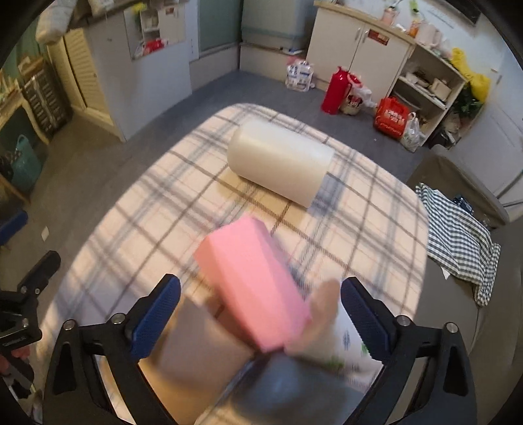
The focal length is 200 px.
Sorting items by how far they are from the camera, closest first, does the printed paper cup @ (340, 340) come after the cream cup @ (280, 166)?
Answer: no
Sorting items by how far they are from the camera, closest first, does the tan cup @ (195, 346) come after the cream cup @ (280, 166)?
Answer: no
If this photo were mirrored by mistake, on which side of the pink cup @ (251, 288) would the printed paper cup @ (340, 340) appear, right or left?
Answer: left
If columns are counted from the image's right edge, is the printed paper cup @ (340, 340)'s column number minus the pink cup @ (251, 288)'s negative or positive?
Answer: negative
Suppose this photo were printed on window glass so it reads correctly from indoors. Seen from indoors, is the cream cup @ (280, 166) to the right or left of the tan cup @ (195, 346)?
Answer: right
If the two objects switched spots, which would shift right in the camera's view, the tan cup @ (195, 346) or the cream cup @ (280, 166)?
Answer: the tan cup
